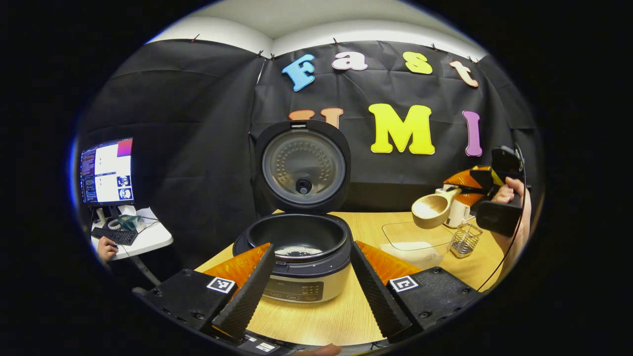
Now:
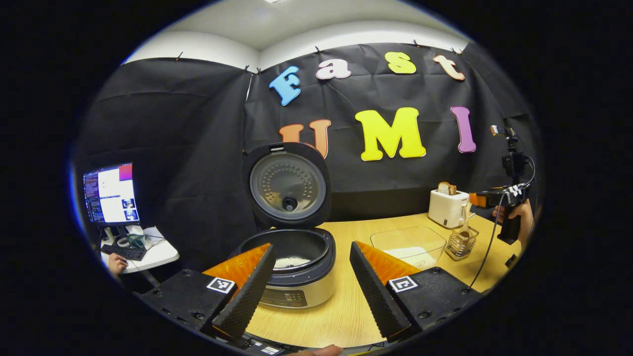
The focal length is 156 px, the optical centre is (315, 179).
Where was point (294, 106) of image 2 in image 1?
[307, 92]
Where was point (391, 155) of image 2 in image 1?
[401, 150]
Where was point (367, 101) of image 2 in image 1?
[381, 94]
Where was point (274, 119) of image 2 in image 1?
[285, 104]
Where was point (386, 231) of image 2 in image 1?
[391, 225]
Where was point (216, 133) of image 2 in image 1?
[223, 114]
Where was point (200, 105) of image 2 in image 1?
[209, 84]
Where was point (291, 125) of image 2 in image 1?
[302, 110]
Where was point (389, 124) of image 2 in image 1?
[402, 119]
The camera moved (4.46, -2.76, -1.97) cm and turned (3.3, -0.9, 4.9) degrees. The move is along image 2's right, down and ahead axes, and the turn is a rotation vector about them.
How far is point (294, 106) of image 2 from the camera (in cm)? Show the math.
Match in image 1: (307, 92)
Lens distortion: too large to triangulate
Depth: about 87.5 cm
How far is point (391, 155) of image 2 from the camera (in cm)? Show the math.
Match in image 1: (401, 150)
Lens distortion: too large to triangulate
Depth: about 70.1 cm
